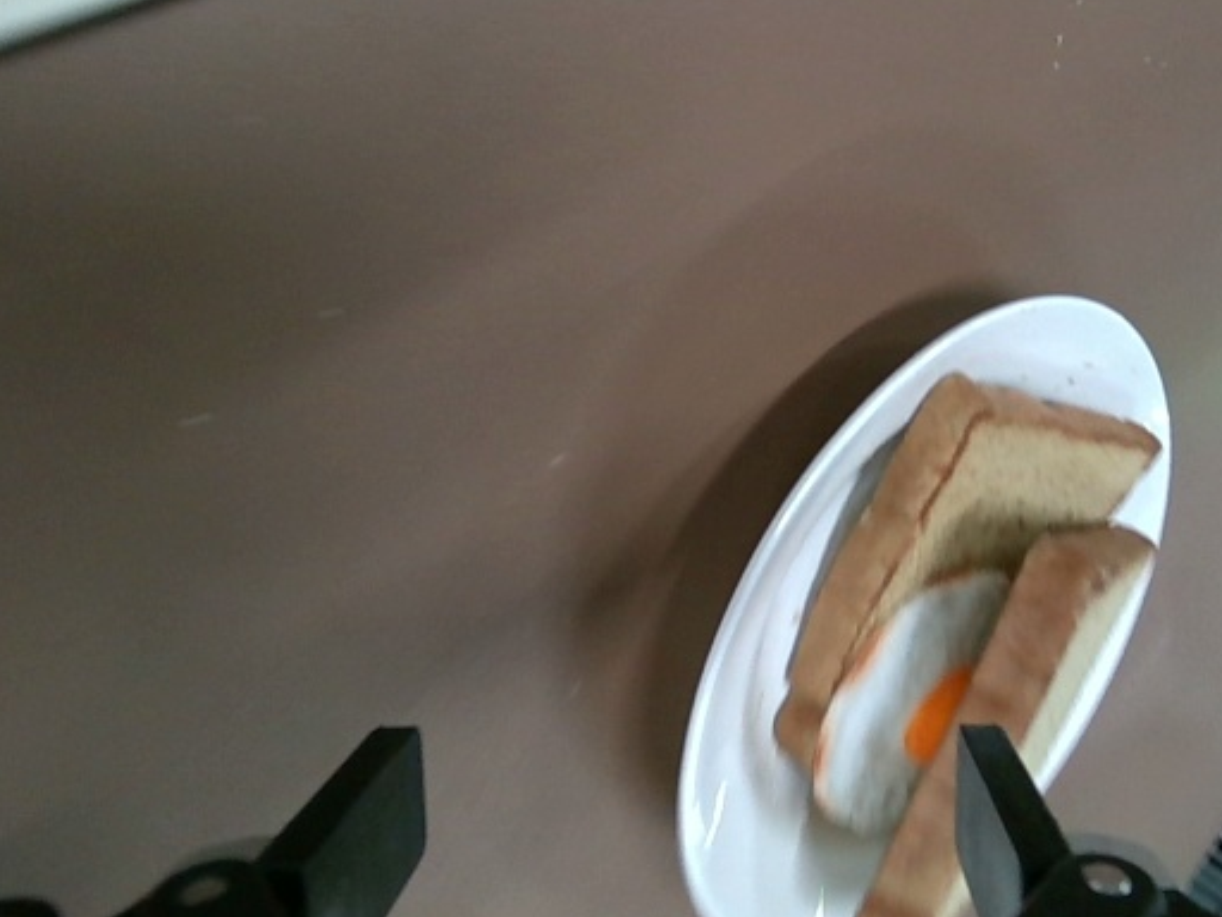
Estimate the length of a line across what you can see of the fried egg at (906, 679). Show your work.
Physical size ~ 8.4 cm
Edges: (836, 822), (959, 574)
Size in the image = sqrt((959 - 836)**2 + (822 - 574)**2) = 277 px
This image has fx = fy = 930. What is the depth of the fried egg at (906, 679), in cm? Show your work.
Depth = focal length * physical size / size in the image = 930 * 8.4 / 277 = 28.2 cm
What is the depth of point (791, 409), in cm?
25.2
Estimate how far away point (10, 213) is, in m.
0.135
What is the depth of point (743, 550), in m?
0.256
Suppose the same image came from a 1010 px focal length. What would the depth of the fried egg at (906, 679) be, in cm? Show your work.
Depth = focal length * physical size / size in the image = 1010 * 8.4 / 277 = 30.6 cm
